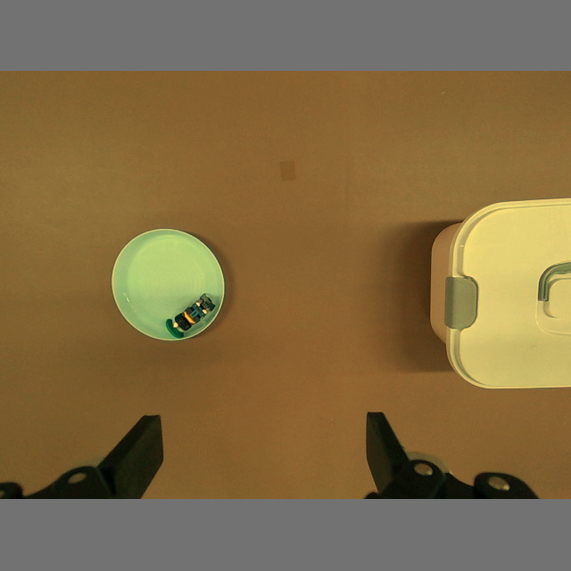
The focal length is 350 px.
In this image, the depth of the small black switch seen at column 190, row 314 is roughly 546 mm.
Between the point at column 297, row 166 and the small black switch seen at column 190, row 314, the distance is 288 mm.
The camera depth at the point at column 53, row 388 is 611 mm.
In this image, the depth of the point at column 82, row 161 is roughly 546 mm.
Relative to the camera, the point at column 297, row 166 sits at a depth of 543 mm.
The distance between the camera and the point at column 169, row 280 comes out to 574 mm.
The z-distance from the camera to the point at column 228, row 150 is 540 mm.
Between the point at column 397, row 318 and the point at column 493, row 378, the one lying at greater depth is the point at column 397, row 318.
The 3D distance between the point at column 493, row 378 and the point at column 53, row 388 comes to 706 mm.
